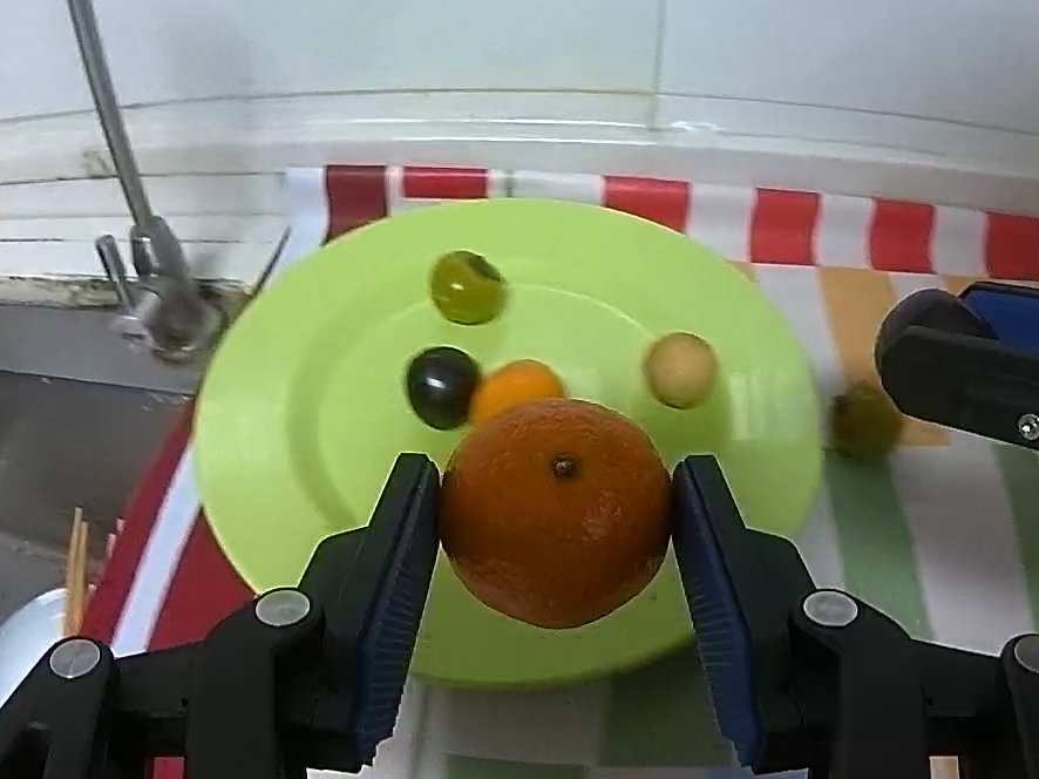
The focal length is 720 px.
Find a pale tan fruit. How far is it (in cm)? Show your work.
Location: (678, 368)
Edges: (681, 332), (681, 410)
Apparent size = 410 - 332 = 78 px
Real size ≈ 2.7 cm
Depth = focal length * real size / apparent size = 720 * 2.7 / 78 = 24.9 cm
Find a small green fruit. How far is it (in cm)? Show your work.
Location: (467, 286)
Edges: (429, 288), (506, 288)
Apparent size = 506 - 429 = 77 px
Real size ≈ 3.0 cm
Depth = focal length * real size / apparent size = 720 * 3.0 / 77 = 28.1 cm
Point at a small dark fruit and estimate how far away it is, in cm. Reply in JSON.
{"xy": [443, 386], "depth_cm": 23.9}
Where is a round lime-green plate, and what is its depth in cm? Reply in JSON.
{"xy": [330, 433], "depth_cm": 24.5}
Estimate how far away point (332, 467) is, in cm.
23.4
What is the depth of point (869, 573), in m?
0.208
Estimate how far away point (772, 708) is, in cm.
6.8
